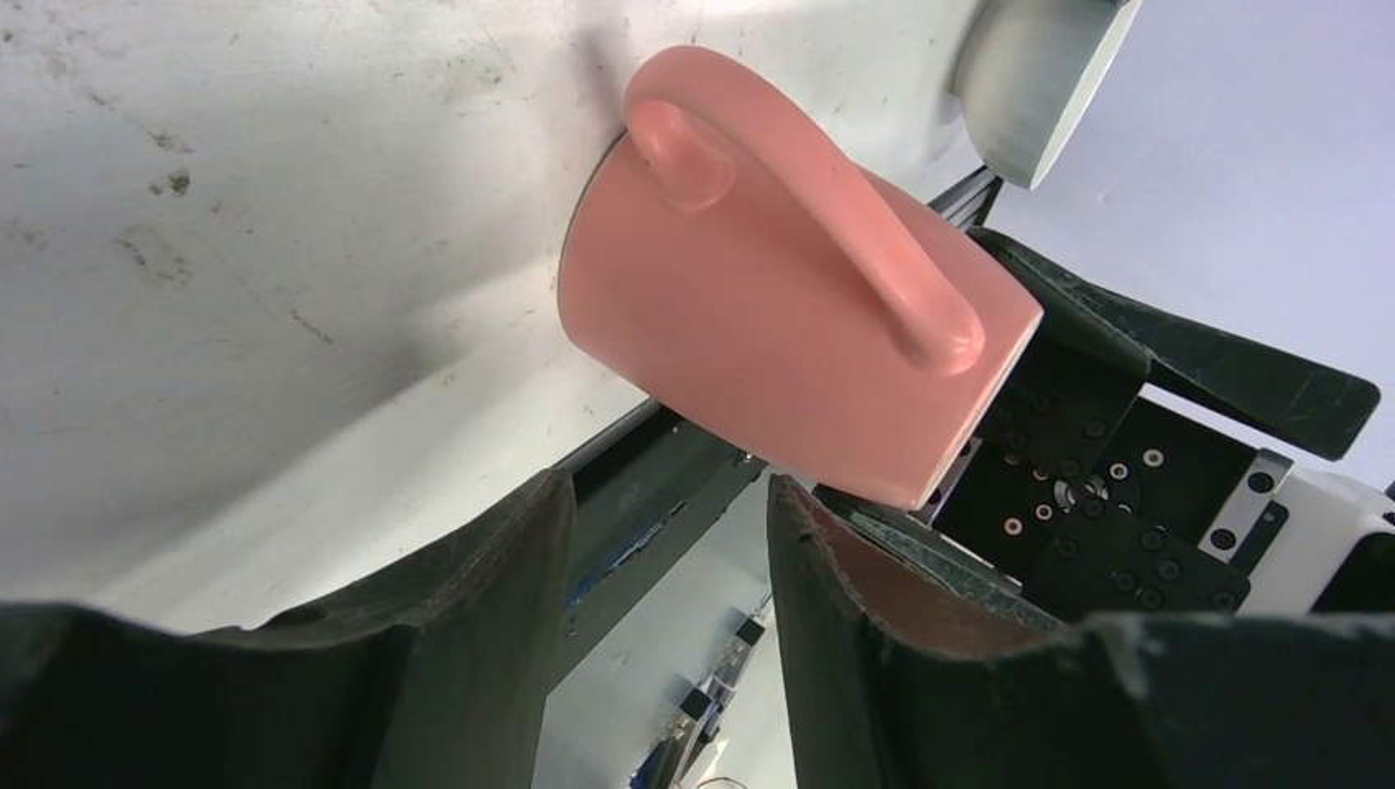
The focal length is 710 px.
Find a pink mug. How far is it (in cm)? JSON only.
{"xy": [787, 299], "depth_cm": 15.5}
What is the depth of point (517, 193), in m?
0.15
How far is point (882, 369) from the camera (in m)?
0.15
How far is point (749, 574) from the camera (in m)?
0.69
